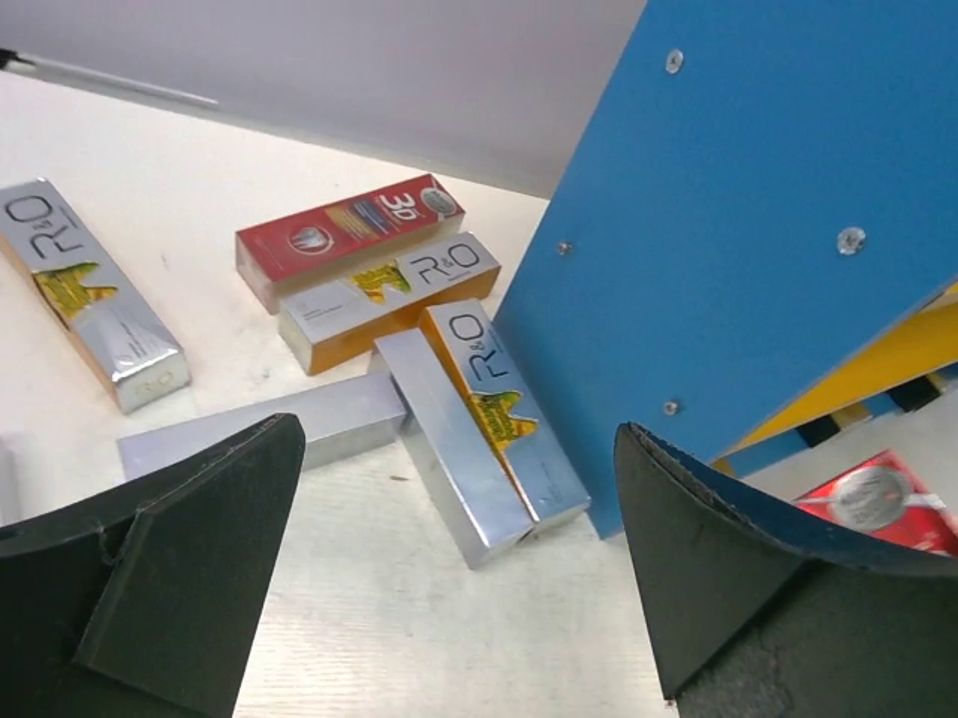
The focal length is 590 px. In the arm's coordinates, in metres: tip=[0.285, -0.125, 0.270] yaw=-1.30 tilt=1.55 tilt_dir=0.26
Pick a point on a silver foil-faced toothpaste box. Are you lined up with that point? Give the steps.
Silver foil-faced toothpaste box: at (114, 329)
Going straight down, the gripper lands at: (335, 649)
Gap right in the image ≈ -0.172 m
Gap up in the image ≈ 0.165 m
Image right, in the arm's axes = (cos(yaw), sin(yaw)) = (cos(-1.30), sin(-1.30)) = (0.267, -0.964)
Image up, in the arm's axes = (-sin(yaw), cos(yaw)) = (0.964, 0.267)
Move = gap right * image right + gap up * image up = -0.172 * (0.267, -0.964) + 0.165 * (0.964, 0.267) = (0.113, 0.210) m
Goal = tip + move = (0.285, -0.125) + (0.113, 0.210) = (0.398, 0.085) m
Length of the move = sqrt(0.113^2 + 0.210^2) = 0.238 m
Lined up (within 0.02 m)? 0.238 >= 0.02, so no
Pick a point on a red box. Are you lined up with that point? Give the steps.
Red box: at (294, 253)
Going straight down, the gripper lands at: (335, 649)
Gap right in the image ≈ -0.080 m
Gap up in the image ≈ 0.266 m
Image right, in the arm's axes = (cos(yaw), sin(yaw)) = (cos(-1.30), sin(-1.30)) = (0.267, -0.964)
Image up, in the arm's axes = (-sin(yaw), cos(yaw)) = (0.964, 0.267)
Move = gap right * image right + gap up * image up = -0.080 * (0.267, -0.964) + 0.266 * (0.964, 0.267) = (0.235, 0.148) m
Goal = tip + move = (0.285, -0.125) + (0.235, 0.148) = (0.520, 0.023) m
Length of the move = sqrt(0.235^2 + 0.148^2) = 0.278 m
Lined up (within 0.02 m)? 0.278 >= 0.02, so no
